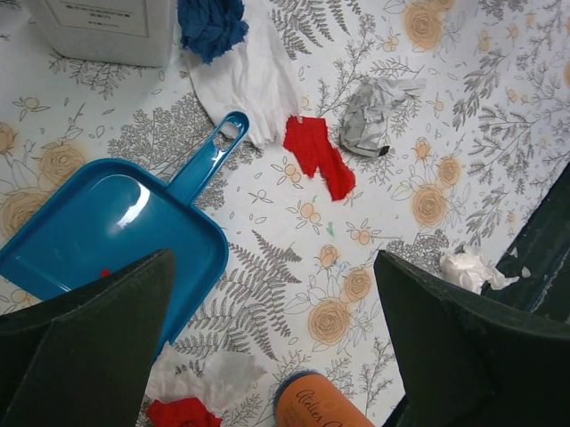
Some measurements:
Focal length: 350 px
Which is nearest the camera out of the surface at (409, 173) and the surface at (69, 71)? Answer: The surface at (69, 71)
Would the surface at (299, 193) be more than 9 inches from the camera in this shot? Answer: Yes
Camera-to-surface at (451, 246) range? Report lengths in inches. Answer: 13.6 inches
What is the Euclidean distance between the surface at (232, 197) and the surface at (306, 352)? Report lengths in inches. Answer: 5.8 inches
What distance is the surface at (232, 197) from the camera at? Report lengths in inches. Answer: 10.8 inches
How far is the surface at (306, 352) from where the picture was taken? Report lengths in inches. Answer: 11.7 inches
